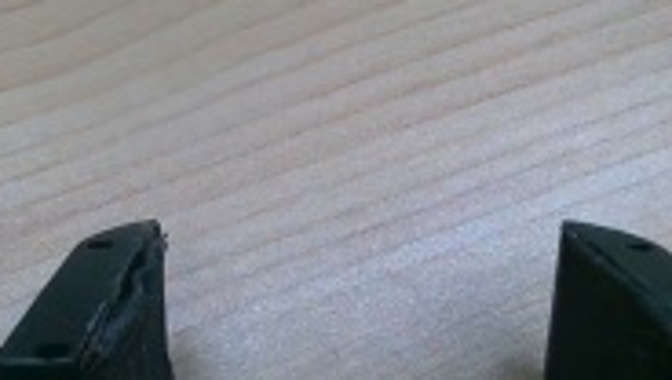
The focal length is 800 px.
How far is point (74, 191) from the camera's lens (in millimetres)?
122

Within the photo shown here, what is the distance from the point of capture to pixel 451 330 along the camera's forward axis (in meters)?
0.113

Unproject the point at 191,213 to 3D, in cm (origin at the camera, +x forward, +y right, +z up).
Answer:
(12.1, -2.2, -0.4)

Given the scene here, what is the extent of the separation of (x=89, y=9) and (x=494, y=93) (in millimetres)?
74

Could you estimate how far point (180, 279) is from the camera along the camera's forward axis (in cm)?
11.5

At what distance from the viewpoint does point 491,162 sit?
0.130 metres

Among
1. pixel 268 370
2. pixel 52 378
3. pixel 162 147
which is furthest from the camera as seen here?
pixel 162 147

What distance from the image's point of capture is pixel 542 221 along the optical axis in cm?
12.4

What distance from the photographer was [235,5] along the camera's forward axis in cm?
14.7

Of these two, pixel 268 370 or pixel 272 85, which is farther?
pixel 272 85

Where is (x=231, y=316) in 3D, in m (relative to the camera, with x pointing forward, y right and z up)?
(0.112, -0.015, -0.018)

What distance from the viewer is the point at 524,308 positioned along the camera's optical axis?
115 millimetres

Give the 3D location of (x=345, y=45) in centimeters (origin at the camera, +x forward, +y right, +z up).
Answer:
(14.2, 0.1, 2.5)

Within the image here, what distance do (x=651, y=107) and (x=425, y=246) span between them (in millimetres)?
49

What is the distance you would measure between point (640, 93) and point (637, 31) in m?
0.015

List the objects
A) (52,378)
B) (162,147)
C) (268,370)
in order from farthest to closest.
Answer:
(162,147) > (268,370) > (52,378)

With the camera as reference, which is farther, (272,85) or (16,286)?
(272,85)

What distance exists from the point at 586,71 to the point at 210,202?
69 millimetres

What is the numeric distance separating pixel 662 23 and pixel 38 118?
11.2cm

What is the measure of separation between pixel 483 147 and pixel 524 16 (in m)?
0.032

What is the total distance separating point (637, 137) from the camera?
0.440 ft

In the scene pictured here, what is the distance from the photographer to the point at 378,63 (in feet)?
0.460

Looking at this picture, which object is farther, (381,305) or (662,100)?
(662,100)
